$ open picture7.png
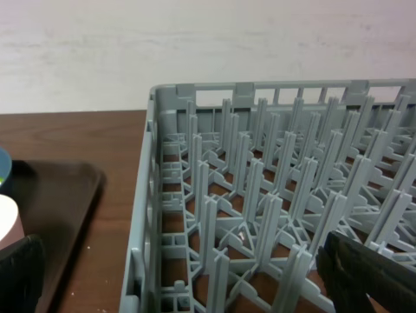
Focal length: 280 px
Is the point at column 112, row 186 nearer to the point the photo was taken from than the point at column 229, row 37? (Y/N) Y
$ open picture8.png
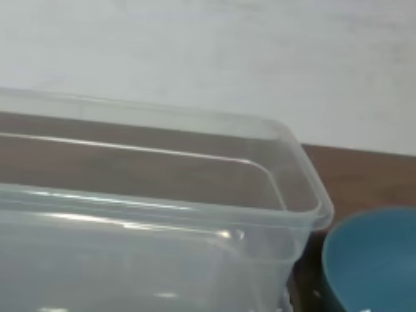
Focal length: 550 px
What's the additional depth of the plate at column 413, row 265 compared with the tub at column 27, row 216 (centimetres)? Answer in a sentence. Compared with the tub at column 27, row 216, the plate at column 413, row 265 is farther from the lens by 13.6 centimeters.
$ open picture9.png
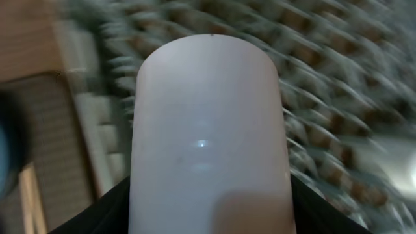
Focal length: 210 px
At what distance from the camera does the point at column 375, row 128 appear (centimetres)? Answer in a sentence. In this image, the depth of the point at column 375, row 128 is roughly 31.4 centimeters.
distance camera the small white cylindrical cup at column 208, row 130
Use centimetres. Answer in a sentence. The small white cylindrical cup at column 208, row 130 is at a depth of 6.9 centimeters.
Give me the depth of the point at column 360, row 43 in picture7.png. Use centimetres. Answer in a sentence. In camera coordinates, the point at column 360, row 43 in picture7.png has a depth of 58.3 centimeters.
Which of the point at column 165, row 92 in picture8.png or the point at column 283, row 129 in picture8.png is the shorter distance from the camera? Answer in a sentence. Between the point at column 165, row 92 in picture8.png and the point at column 283, row 129 in picture8.png, the one more in the foreground is the point at column 283, row 129 in picture8.png.
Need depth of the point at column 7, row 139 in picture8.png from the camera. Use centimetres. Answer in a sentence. Relative to the camera, the point at column 7, row 139 in picture8.png sits at a depth of 40.0 centimeters.
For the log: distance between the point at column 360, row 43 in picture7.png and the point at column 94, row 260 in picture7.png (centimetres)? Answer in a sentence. The point at column 360, row 43 in picture7.png and the point at column 94, row 260 in picture7.png are 61.1 centimeters apart.
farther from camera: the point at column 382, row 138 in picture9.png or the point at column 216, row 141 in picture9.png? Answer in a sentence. Of the point at column 382, row 138 in picture9.png and the point at column 216, row 141 in picture9.png, the camera is farther from the point at column 382, row 138 in picture9.png.
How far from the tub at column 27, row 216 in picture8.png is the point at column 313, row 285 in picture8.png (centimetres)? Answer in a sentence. The distance of the point at column 313, row 285 in picture8.png from the tub at column 27, row 216 in picture8.png is about 21.5 centimeters.
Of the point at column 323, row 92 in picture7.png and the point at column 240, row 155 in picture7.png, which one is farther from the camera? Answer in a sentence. Of the point at column 240, row 155 in picture7.png and the point at column 323, row 92 in picture7.png, the one farther from the camera is the point at column 323, row 92 in picture7.png.
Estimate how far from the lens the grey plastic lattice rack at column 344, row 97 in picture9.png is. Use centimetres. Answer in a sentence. In camera coordinates, the grey plastic lattice rack at column 344, row 97 in picture9.png has a depth of 32.1 centimeters.
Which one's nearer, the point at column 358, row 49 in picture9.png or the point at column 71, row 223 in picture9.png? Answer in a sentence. Of the point at column 358, row 49 in picture9.png and the point at column 71, row 223 in picture9.png, the one in front from the camera's view is the point at column 71, row 223 in picture9.png.
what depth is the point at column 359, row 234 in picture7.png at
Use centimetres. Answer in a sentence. Measured from the camera, the point at column 359, row 234 in picture7.png is 31.8 centimeters away.
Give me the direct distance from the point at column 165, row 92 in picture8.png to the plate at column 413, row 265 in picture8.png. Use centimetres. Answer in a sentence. The straight-line distance between the point at column 165, row 92 in picture8.png and the plate at column 413, row 265 in picture8.png is 30.8 centimeters.
